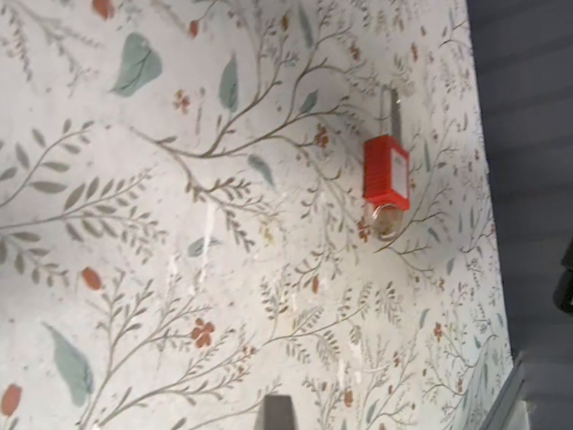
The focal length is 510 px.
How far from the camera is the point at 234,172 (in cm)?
27.0

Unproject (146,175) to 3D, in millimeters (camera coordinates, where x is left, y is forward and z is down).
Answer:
(61, 222, -15)

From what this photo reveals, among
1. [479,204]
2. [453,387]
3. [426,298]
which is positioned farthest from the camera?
[479,204]

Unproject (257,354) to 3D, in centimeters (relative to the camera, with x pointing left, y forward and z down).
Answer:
(1.6, 26.5, 7.1)

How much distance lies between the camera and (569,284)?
25.4 cm

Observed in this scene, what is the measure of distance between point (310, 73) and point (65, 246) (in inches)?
8.25

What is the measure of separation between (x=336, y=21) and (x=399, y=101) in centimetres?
9.9

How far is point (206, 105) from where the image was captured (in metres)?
0.26

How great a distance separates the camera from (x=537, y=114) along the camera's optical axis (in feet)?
2.29

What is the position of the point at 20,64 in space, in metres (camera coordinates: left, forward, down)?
(0.094, 0.183, -0.048)

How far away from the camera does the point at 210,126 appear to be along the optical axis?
260mm

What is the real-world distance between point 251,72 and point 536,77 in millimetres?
539

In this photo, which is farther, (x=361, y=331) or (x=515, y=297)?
(x=515, y=297)

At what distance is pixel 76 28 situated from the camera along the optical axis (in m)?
0.20

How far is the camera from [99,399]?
0.613ft

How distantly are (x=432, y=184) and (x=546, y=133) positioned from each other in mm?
280

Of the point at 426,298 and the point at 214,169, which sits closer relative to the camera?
the point at 214,169

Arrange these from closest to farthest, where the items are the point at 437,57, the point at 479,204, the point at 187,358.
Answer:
1. the point at 187,358
2. the point at 437,57
3. the point at 479,204

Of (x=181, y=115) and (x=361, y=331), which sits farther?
(x=361, y=331)

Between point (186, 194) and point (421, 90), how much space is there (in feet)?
1.11

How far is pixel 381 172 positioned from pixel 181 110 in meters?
0.18

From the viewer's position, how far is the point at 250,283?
0.878ft

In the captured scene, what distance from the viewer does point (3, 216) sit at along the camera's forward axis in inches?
6.67
